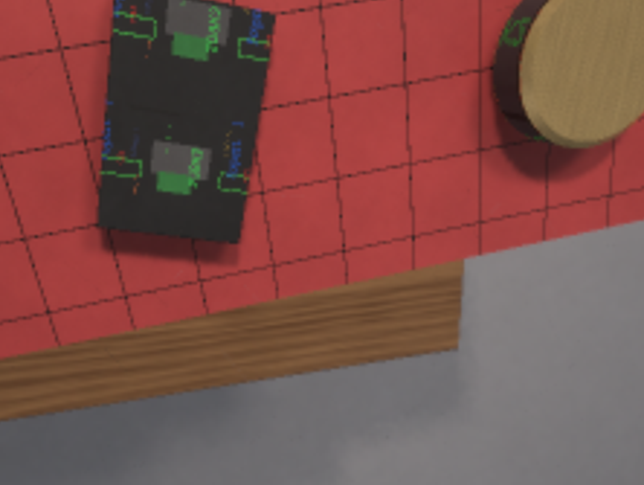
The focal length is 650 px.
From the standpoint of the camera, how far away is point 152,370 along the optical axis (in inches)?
14.58

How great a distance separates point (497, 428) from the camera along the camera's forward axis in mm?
1621

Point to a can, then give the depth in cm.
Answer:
(584, 56), 35.2 cm

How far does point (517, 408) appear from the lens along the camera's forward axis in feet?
5.31

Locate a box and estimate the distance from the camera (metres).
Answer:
(181,114), 0.314 metres

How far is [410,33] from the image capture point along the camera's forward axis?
1.182ft

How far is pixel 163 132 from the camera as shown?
1.028ft

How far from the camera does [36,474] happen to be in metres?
1.31
